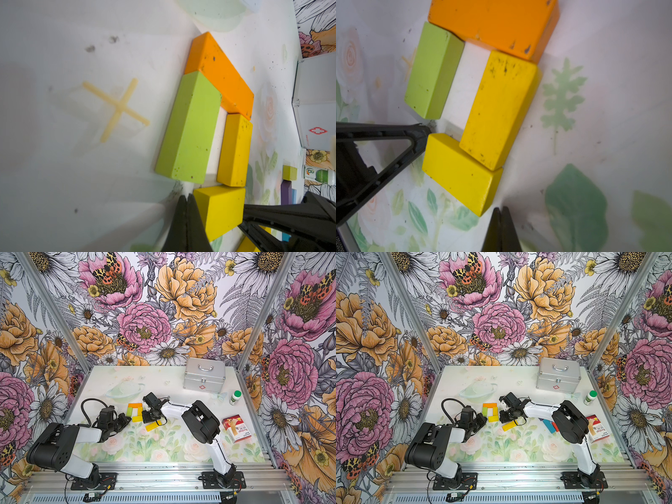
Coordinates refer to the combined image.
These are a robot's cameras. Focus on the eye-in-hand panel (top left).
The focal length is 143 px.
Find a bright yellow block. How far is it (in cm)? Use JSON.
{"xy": [220, 209], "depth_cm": 10.4}
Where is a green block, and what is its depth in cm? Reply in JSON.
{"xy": [190, 127], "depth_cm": 8.3}
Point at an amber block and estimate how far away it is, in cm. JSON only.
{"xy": [234, 149], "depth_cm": 12.2}
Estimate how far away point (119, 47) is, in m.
0.067
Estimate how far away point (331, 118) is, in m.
0.355
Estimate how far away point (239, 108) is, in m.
0.125
